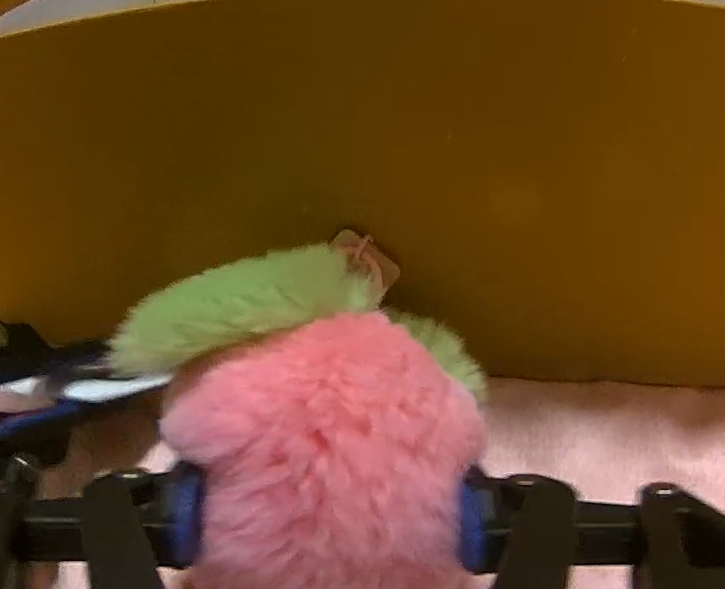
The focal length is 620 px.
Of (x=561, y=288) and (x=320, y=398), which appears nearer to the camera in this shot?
(x=320, y=398)

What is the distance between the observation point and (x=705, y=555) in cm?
7.1

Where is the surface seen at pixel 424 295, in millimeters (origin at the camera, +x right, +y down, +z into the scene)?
(17, 0, 170)

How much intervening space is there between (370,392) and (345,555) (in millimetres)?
28

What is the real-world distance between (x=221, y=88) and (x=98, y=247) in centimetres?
6.9

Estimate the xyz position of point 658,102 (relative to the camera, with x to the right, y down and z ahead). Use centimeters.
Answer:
(6.5, -4.2, 12.4)

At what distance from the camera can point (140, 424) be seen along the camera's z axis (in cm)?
17.9

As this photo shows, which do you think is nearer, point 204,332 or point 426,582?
point 426,582

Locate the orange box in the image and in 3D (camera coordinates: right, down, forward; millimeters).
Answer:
(384, 168), at (5, -29, 146)

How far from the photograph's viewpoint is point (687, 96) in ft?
0.397

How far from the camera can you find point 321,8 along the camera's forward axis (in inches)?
4.83

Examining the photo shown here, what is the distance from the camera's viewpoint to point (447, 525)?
9.9cm

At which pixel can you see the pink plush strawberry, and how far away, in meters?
(332, 448), 0.102 meters

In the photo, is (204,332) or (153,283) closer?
(204,332)

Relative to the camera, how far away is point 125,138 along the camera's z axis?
0.150 meters

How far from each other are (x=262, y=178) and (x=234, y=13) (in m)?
0.042

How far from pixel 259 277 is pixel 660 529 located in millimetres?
87

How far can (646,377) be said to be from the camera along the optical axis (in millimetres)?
175

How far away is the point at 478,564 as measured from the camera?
93 mm
